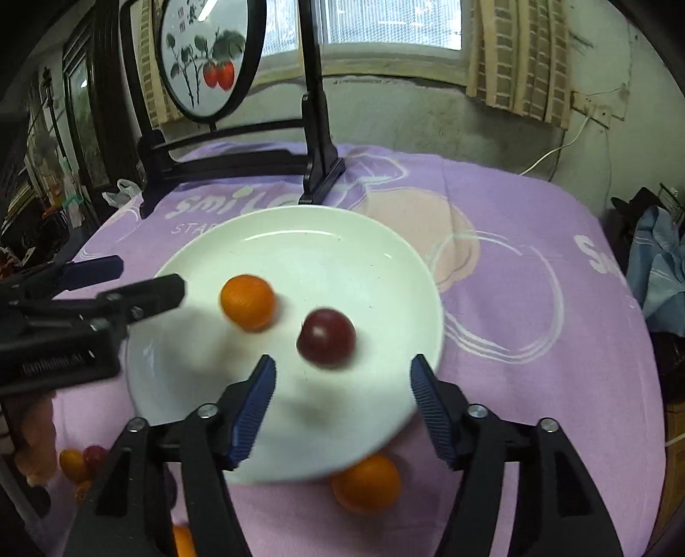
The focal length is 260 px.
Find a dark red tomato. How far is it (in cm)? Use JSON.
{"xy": [326, 339], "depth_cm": 15.5}
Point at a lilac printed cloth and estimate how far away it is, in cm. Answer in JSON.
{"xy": [546, 331], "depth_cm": 17.4}
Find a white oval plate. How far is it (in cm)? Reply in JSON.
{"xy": [320, 256], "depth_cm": 24.6}
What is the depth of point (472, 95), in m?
0.529
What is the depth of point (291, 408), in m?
0.160
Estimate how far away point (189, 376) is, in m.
0.173
